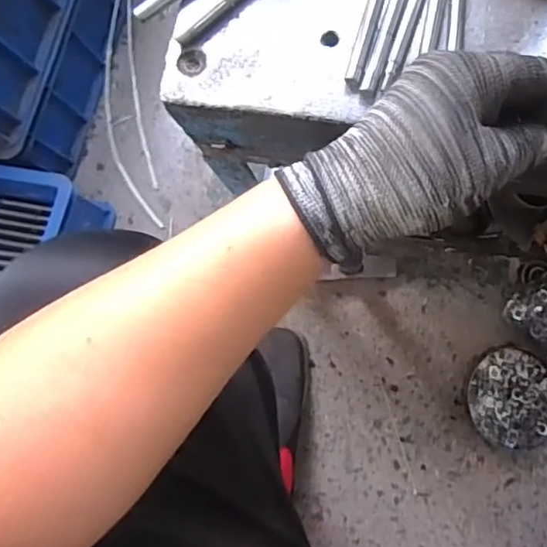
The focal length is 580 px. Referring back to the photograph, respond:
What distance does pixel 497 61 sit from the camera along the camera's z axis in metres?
0.26

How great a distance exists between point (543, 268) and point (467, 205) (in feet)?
1.87

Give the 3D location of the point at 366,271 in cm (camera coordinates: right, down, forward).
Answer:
(13.0, -0.5, 79.3)

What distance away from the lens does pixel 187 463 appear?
381mm

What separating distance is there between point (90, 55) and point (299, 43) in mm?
573

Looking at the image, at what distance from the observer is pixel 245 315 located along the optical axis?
11.51 inches

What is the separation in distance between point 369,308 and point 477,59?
0.57 metres

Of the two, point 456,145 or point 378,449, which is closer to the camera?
point 456,145

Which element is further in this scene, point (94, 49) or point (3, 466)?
point (94, 49)

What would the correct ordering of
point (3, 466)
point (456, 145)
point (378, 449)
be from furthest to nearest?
point (378, 449) > point (3, 466) > point (456, 145)

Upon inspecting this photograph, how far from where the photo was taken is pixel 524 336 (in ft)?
2.45

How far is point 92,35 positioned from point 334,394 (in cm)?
62.5

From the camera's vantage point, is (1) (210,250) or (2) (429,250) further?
(2) (429,250)

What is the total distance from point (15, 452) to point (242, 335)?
103mm

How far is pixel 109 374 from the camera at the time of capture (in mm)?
288

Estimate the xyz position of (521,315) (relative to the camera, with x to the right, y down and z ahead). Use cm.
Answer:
(32.8, 5.5, 74.4)

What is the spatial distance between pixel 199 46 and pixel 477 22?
20.8cm

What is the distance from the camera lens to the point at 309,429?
809mm

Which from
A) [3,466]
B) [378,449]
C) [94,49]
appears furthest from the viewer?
[94,49]

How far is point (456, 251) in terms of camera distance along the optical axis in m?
0.80

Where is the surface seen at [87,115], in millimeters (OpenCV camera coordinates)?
(-270, -240, 894)

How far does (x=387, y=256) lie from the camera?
79.5 cm

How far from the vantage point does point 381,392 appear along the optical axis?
31.40 inches
